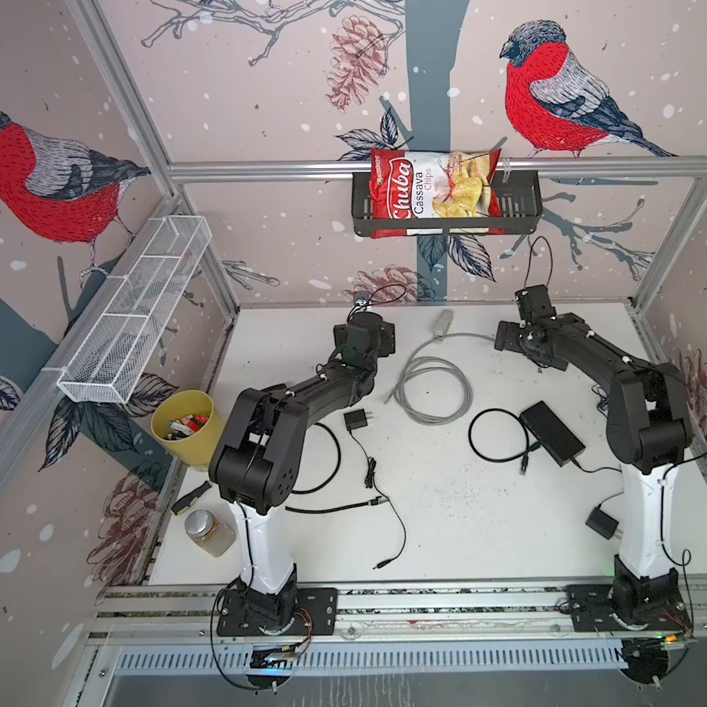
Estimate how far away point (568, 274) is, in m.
1.22
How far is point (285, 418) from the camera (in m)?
0.53
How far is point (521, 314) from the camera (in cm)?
86.2
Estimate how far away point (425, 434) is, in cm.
97.3
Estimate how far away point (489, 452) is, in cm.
93.9
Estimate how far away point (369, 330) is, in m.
0.76
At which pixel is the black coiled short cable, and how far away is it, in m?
(524, 458), 0.930 m
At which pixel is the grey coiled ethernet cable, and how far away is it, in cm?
(410, 365), 108.3 cm
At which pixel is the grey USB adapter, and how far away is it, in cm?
(443, 324), 114.9 cm
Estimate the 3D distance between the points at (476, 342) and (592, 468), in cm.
41.5
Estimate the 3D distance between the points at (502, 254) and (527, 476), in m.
0.58
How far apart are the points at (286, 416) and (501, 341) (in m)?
0.58
